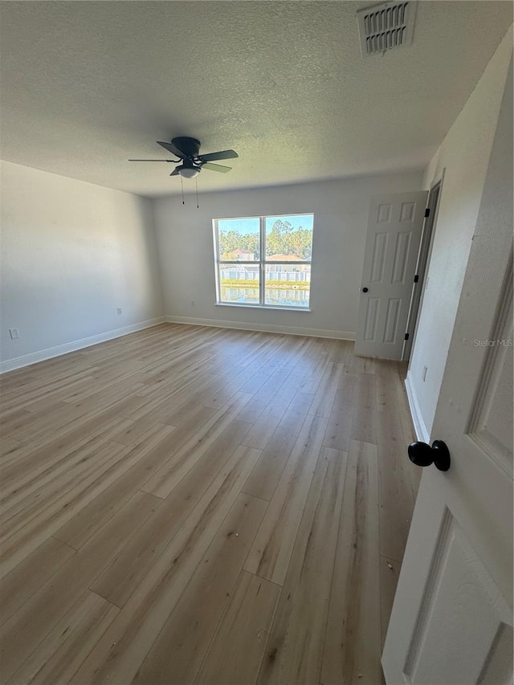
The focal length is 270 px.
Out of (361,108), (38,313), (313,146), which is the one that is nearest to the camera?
(361,108)

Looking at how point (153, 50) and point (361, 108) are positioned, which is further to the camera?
point (361, 108)

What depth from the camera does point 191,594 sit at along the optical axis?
1139 mm

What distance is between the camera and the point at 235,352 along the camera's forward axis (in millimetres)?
4090

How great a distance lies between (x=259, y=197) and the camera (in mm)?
4586

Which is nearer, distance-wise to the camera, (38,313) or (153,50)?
(153,50)

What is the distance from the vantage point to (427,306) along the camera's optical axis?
2.56 meters

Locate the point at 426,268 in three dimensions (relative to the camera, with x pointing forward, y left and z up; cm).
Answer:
(294, -185, 80)

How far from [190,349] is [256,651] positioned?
3.52 meters

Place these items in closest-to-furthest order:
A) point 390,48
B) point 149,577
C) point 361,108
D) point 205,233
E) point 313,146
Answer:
point 149,577 < point 390,48 < point 361,108 < point 313,146 < point 205,233

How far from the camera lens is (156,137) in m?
2.55

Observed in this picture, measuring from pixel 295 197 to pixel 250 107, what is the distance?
8.08 ft

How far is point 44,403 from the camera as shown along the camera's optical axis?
265 cm

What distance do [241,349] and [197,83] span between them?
3.03 metres

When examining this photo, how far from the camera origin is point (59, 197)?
12.4 ft

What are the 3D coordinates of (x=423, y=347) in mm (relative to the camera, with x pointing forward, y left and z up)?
(2492, -1538, -44)

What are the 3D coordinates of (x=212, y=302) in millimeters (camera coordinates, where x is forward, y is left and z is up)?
(5480, 904, 815)

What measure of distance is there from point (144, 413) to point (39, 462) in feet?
2.58

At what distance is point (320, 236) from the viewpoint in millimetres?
4379

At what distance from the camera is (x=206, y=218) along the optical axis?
199 inches

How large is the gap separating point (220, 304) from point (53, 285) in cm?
267

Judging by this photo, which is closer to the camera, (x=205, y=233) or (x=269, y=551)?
(x=269, y=551)

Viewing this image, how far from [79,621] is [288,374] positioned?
8.46 feet
